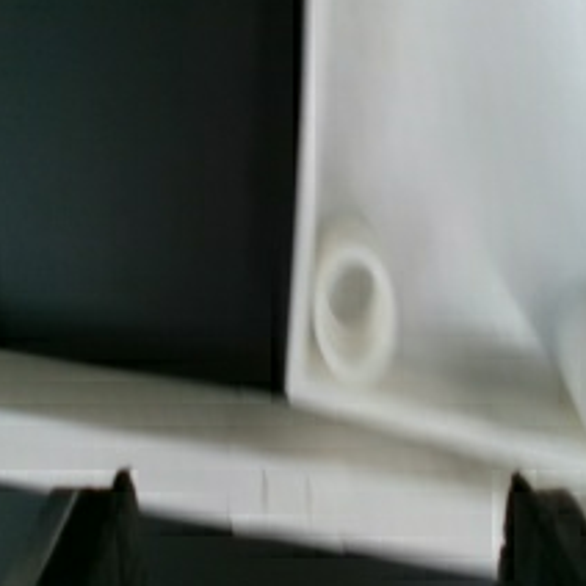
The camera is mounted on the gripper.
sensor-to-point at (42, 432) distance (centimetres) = 20.1
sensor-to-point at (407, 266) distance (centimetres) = 20.9
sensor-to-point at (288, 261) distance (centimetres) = 21.2
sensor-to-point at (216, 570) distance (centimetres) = 24.9
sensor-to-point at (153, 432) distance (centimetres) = 20.1
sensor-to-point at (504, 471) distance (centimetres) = 20.1
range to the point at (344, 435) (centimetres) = 20.3
